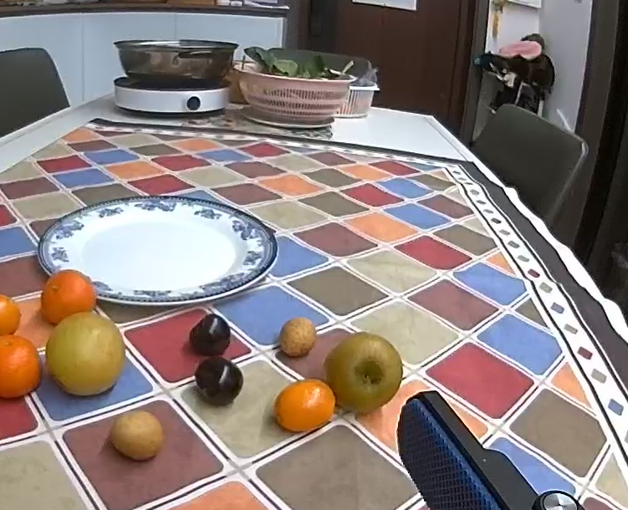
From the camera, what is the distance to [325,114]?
0.983m

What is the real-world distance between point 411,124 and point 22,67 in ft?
3.101

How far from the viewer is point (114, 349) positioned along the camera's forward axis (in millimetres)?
279

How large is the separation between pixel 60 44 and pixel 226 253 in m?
1.784

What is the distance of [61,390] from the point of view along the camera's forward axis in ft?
0.918

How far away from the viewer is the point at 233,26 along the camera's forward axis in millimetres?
2004

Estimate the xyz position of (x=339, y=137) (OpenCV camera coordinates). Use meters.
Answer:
(0.054, -0.222, 0.975)

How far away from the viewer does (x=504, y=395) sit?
1.138ft

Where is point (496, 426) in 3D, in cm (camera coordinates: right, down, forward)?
(12.6, 11.1, 31.6)

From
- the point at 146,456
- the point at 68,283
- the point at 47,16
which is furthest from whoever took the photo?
the point at 47,16

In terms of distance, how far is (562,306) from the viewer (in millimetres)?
479

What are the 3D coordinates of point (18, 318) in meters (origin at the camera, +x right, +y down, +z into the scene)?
(-0.204, 0.047, 0.317)

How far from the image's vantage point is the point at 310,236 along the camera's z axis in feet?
1.772

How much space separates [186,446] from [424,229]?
41.8 cm

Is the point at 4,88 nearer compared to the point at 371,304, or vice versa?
the point at 371,304

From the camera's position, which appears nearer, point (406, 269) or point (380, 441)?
point (380, 441)

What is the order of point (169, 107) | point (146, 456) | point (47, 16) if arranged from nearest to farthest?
point (146, 456)
point (169, 107)
point (47, 16)

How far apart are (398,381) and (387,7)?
2.467 meters

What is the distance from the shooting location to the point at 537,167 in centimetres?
85.6

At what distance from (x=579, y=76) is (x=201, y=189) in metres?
1.871

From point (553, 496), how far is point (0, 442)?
26.9 cm

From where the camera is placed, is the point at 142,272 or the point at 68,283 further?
the point at 142,272

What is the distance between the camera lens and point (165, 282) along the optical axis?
16.15 inches
